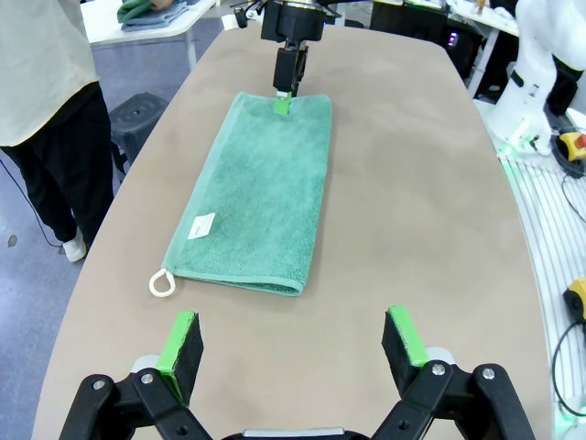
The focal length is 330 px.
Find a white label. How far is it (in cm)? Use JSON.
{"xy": [202, 224], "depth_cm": 39.5}
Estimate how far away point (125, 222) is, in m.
0.395
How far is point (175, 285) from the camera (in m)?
0.351
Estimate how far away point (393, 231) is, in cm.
40.3
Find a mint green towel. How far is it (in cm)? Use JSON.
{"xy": [261, 179], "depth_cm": 43.5}
